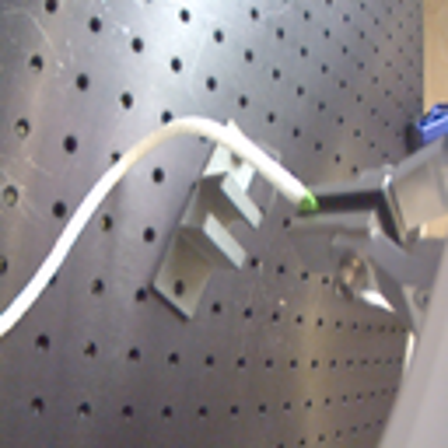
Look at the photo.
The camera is eighteen centimetres above the table.
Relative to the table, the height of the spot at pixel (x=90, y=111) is zero centimetres.
